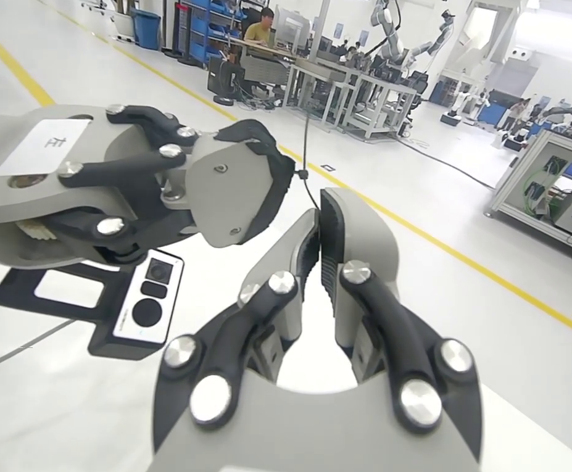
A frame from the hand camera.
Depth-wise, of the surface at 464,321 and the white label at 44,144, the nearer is the white label at 44,144.
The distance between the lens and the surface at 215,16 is 13.3 ft.
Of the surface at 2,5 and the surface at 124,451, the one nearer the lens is the surface at 124,451.
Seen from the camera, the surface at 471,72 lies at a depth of 16.6 ft.
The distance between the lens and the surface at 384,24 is 9.2 ft.
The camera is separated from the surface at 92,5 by 16.4 ft.
